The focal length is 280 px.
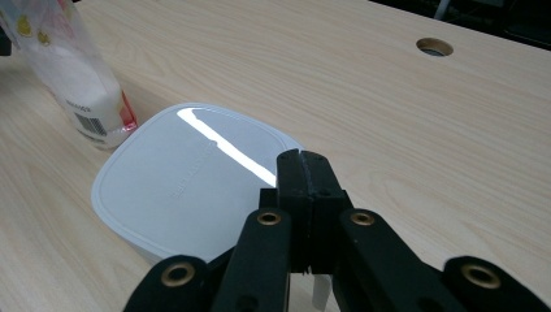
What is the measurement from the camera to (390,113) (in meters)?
0.313

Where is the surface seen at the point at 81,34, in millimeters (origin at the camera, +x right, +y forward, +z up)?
(-129, 187, 81)

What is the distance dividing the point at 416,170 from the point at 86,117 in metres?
0.293

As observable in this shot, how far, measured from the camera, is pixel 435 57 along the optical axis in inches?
15.00

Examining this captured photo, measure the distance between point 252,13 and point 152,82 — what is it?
21.5cm

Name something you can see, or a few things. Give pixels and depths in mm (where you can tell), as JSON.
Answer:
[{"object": "lid", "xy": [181, 189]}, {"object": "pouch", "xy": [72, 72], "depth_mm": 204}]

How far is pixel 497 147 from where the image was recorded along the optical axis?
0.927 ft

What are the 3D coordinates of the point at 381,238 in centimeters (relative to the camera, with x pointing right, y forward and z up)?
(2.4, 6.4, -1.9)

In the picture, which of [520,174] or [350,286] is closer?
[350,286]

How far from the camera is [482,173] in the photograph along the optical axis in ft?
0.860

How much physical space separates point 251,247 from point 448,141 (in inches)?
11.54

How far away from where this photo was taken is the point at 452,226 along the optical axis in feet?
0.753

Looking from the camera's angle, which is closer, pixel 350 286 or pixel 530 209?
pixel 350 286

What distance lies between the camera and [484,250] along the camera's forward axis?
0.217 m

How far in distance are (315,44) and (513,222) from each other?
30.7 cm

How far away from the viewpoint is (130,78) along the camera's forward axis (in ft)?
1.159

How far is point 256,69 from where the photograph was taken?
1.196 ft

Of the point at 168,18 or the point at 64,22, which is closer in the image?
the point at 64,22
